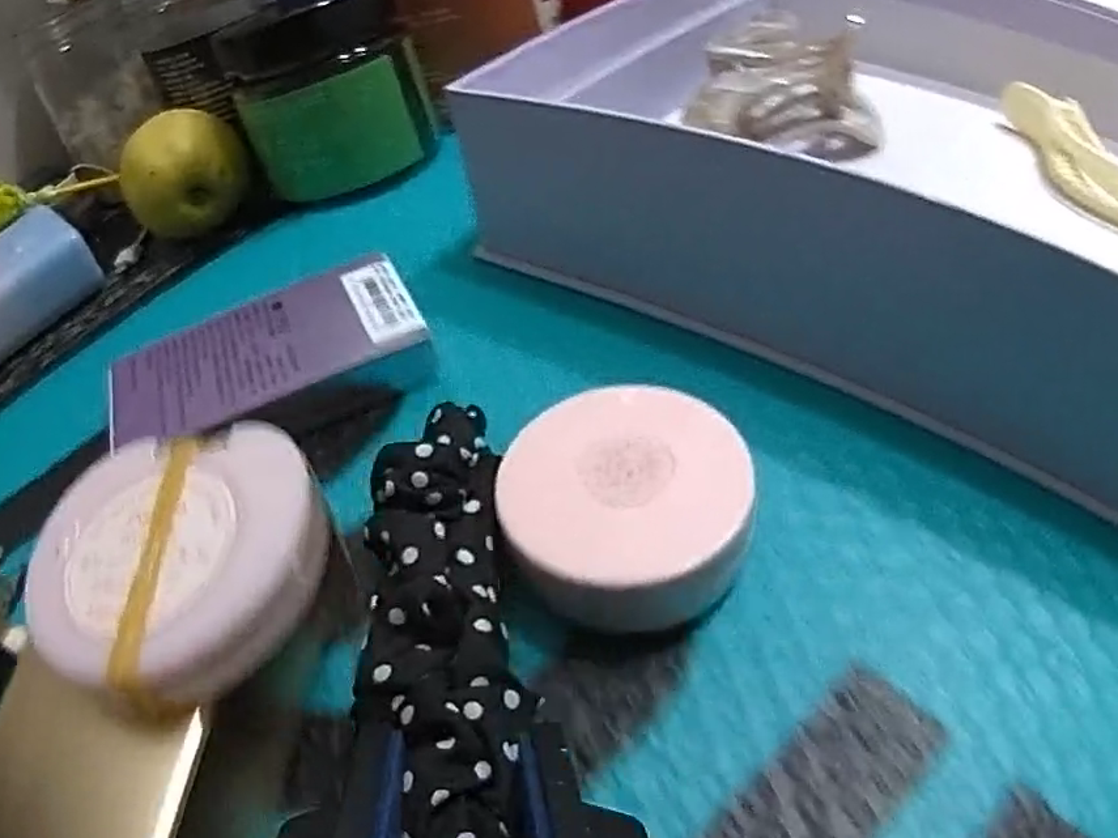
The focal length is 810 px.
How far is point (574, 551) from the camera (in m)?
0.141
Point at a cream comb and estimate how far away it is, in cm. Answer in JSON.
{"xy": [1106, 178], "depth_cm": 18.9}
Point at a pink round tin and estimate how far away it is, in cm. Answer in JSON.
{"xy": [625, 524], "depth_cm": 14.2}
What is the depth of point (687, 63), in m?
0.269
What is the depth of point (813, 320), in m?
0.170
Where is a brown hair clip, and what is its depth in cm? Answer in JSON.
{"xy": [786, 93], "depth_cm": 21.9}
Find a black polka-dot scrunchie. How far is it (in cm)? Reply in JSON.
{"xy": [440, 636], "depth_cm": 13.4}
